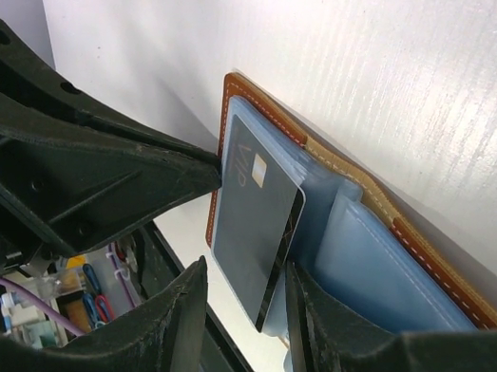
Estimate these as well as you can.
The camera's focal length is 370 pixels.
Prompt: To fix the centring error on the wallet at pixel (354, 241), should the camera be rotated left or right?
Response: right

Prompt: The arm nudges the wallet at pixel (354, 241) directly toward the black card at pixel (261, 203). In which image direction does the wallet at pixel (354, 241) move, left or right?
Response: left

